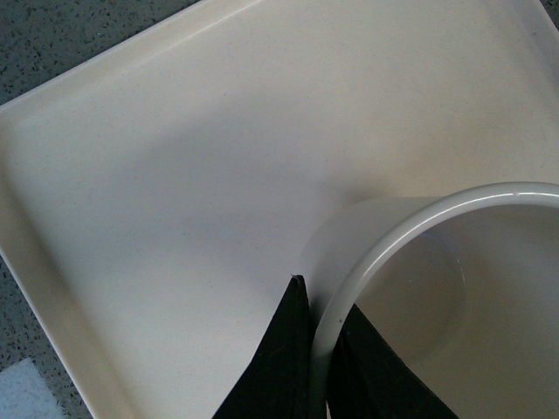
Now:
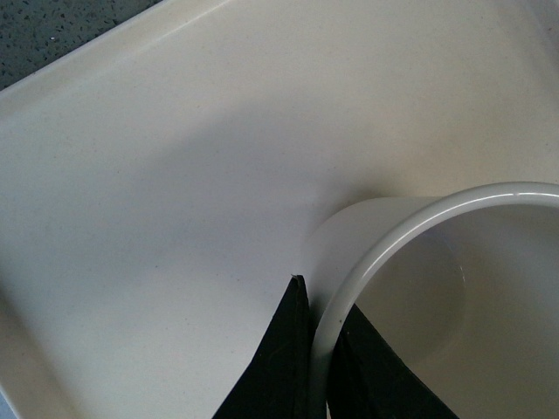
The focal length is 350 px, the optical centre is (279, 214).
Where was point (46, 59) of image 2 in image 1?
[93, 51]
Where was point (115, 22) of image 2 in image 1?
[154, 20]
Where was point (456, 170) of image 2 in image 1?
[452, 154]
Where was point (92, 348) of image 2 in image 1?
[126, 306]
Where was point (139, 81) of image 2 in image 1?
[173, 71]
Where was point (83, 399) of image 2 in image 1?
[117, 351]
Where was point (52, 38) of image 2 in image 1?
[98, 34]
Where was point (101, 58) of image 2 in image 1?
[141, 50]
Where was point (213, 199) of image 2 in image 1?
[237, 175]
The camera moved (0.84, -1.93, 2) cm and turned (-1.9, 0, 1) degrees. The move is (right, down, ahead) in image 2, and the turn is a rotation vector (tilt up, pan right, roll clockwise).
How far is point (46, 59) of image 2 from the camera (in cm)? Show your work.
Same point in image 1: (93, 51)
Lens distortion: small
With the camera's turn undone = (93, 51) rotated by (1.9, 0, -1) degrees = (87, 40)
Shift in x = 87 - 46 = 41 px
Pixels from centre = 87 - 279 = -192 px
Depth = (focal length * move right - pixels from centre * move ahead) / shift = (350 * 0.84 - (-192) * 2) / 41 = (294 - (-384)) / 41 = 678 / 41 = 16.5 cm
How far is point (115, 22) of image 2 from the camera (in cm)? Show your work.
Same point in image 1: (154, 20)
Lens distortion: small
With the camera's turn undone = (154, 20) rotated by (1.9, 0, -1) degrees = (148, 7)
Shift in x = 148 - 115 = 33 px
Pixels from centre = 148 - 279 = -131 px
Depth = (focal length * move right - pixels from centre * move ahead) / shift = (350 * 0.84 - (-131) * 2) / 33 = (294 - (-262)) / 33 = 556 / 33 = 16.8 cm
